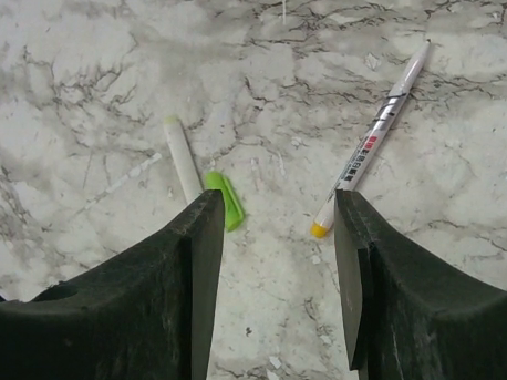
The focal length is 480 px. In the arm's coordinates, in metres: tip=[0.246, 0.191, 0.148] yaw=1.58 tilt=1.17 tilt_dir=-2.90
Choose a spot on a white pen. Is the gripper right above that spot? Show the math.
White pen: at (380, 132)
Spot straight below the gripper: (406, 222)
Error right in the picture ≈ -0.010 m
Error up in the picture ≈ 0.051 m
Picture right, in the arm's axes = (cos(yaw), sin(yaw)) = (cos(1.58), sin(1.58)) = (-0.009, 1.000)
Picture up, in the arm's axes = (-sin(yaw), cos(yaw)) = (-1.000, -0.009)
Move = error right × picture right + error up × picture up = -0.010 × (-0.009, 1.000) + 0.051 × (-1.000, -0.009) = (-0.051, -0.010) m
Target = tip + move = (0.246, 0.191) + (-0.051, -0.010) = (0.195, 0.181) m
Length of the move = √((-0.051)² + (-0.010)²) = 0.052 m
Lined up (within 0.02 m)? 0.052 ≥ 0.02, so no
